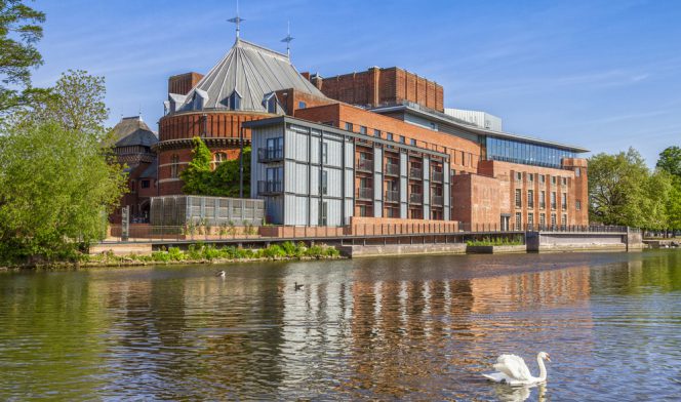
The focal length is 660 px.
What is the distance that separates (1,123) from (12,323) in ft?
83.5

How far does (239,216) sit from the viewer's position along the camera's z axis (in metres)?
57.2

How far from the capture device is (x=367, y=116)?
77188 mm

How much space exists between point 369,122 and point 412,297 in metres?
53.6

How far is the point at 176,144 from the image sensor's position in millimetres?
75688

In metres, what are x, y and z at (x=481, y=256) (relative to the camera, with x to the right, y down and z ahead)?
(13.73, 5.44, 64.19)

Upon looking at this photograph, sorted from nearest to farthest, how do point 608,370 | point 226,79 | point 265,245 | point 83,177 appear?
point 608,370 < point 83,177 < point 265,245 < point 226,79

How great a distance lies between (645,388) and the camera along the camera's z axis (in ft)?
37.4

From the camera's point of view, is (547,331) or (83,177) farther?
(83,177)

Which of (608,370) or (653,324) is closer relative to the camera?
(608,370)

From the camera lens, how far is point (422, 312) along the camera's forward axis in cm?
2097

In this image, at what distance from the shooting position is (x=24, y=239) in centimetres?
3959

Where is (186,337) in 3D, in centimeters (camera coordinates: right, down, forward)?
(-375, 333, 1602)

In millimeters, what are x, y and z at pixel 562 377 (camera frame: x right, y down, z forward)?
(4076, 3247, 12102)

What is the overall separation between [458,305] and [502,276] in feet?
50.7

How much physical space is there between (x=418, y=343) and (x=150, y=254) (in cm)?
3332

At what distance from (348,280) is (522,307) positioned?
12.9m

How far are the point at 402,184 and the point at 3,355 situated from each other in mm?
64308

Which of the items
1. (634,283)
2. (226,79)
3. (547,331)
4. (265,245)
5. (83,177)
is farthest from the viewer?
(226,79)

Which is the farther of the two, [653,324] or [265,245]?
[265,245]

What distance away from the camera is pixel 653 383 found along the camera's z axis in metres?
11.7

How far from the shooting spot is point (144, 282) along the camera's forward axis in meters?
30.9

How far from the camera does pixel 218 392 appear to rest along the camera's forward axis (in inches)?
435
